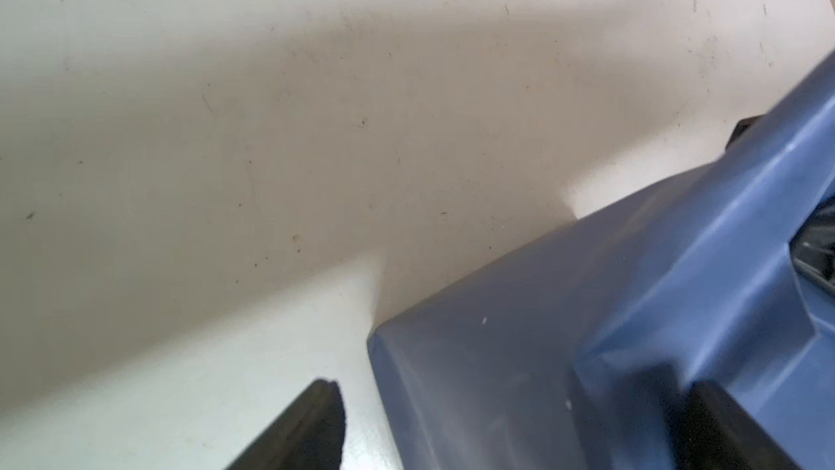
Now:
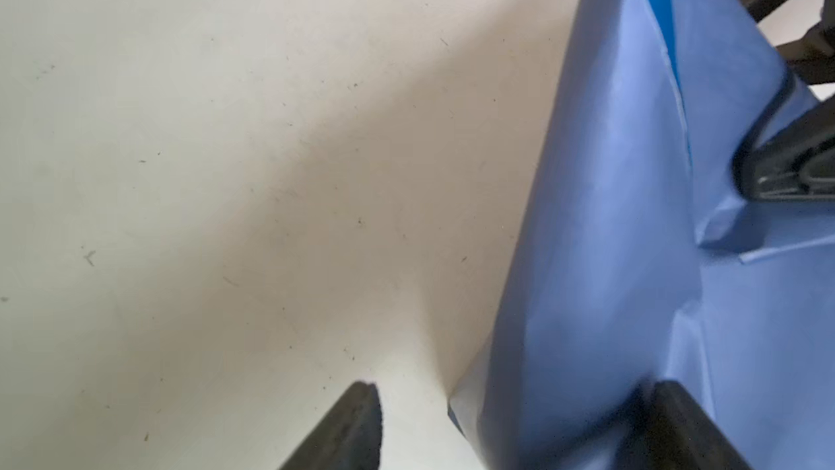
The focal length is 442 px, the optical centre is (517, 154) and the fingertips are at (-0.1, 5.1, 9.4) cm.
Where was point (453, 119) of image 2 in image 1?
[486, 81]
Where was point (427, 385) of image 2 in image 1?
[359, 312]
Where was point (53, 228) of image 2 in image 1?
out of view
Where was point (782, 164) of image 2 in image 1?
[829, 239]
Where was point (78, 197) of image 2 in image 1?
out of view
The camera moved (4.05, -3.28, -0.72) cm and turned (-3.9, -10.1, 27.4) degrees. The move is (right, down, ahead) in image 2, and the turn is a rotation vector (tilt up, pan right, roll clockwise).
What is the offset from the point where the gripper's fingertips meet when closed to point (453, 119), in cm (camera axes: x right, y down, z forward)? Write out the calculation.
In image 1: (486, 81)
Lens distortion: small
With the camera's turn undone = (486, 81) rotated by (3.9, 10.1, -27.4) degrees = (524, 55)
Parallax in x = 524 − 453 = 71 px
Pixels from centre = 524 − 517 = 7 px
Depth = (focal length × move right − pixels from centre × move ahead) / parallax = (442 × 4.05 − 7 × (-0.72)) / 71 = (1790.1 − (-5.04)) / 71 = 1795.14 / 71 = 25.3 cm
Right of the camera = (x − centre x) × depth / focal length = (453 − 517) × 25.3 / 442 = -3.7 cm
Down from the camera = (y − centre y) × depth / focal length = (119 − 154) × 25.3 / 442 = -2.0 cm
From the fingertips = (right, down, depth) − fingertips = (-3.7, -2.0, 25.3) − (-0.1, 5.1, 9.4) = (-3.6, -7.1, 15.9) cm
Between the fingers? no
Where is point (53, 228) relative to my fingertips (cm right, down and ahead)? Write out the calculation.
In image 1: out of view, so can't triangulate
Depth ≈ 18.6 cm
Right of the camera ≈ -19.6 cm
Down from the camera ≈ 2.9 cm
From the fingertips = (right, down, depth) − fingertips = (-19.6, 2.9, 18.6) − (-0.1, 5.1, 9.4) = (-19.5, -2.2, 9.2) cm
Between the fingers? no
